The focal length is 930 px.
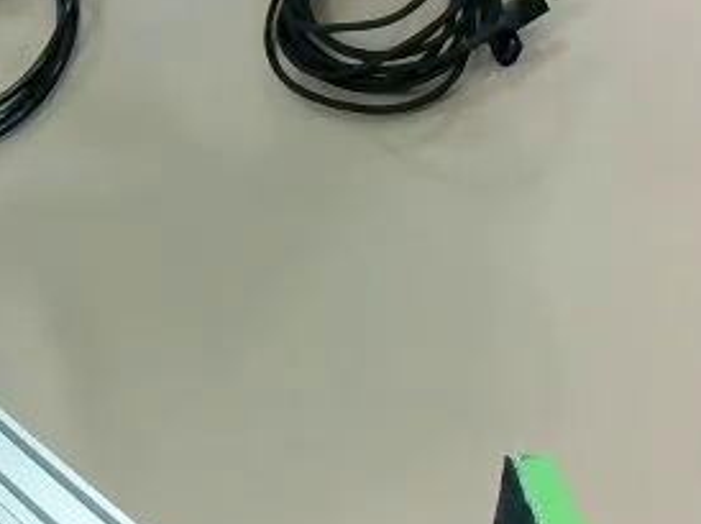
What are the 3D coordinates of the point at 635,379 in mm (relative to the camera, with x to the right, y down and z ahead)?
(131, 53, 406)

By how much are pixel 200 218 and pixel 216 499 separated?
150 mm

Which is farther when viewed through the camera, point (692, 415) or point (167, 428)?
point (167, 428)

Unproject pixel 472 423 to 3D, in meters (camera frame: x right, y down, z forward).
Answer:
(0.057, 0.073, 0.419)

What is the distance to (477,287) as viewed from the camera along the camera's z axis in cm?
43.9

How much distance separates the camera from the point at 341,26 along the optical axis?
496mm

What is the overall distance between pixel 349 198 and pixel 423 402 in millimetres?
112

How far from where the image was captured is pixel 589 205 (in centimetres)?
43.7

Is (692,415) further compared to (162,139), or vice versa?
(162,139)

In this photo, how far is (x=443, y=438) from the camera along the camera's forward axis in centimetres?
42.1

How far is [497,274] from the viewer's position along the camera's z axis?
43.8 centimetres

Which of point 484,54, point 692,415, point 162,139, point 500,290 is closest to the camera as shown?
point 692,415

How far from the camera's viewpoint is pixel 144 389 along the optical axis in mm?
466

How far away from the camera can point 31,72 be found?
0.534m

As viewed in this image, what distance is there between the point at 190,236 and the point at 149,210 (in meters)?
0.032

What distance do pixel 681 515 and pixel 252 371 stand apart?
0.217m

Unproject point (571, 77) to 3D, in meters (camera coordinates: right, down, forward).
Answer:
(0.115, -0.093, 0.459)

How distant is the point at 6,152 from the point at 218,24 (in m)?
0.155

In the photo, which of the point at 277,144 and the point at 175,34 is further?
the point at 175,34

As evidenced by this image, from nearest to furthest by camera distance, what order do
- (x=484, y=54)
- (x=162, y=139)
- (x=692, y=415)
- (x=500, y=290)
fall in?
(x=692, y=415), (x=500, y=290), (x=484, y=54), (x=162, y=139)

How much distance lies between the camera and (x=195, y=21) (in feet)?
1.747

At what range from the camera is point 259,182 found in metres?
0.487

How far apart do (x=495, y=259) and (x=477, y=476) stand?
0.103 meters
